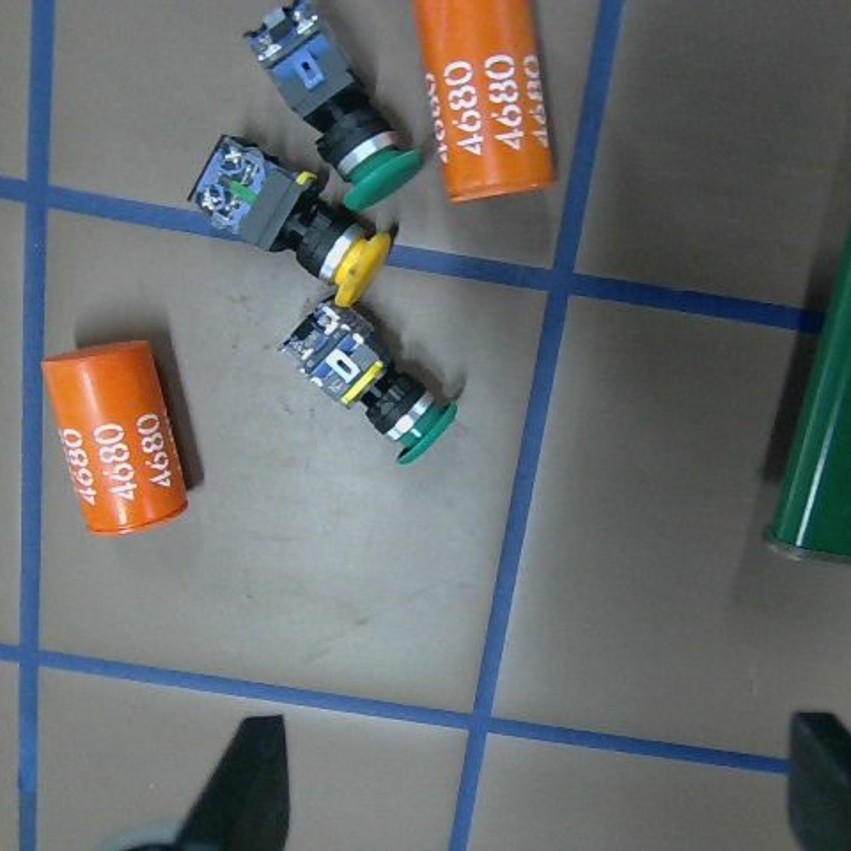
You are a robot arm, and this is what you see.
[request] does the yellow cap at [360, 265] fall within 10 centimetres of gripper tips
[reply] No
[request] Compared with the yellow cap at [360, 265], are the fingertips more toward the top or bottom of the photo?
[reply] Bottom
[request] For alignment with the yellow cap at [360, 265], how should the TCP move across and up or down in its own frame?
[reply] Left: 6.1 centimetres / up: 10.6 centimetres
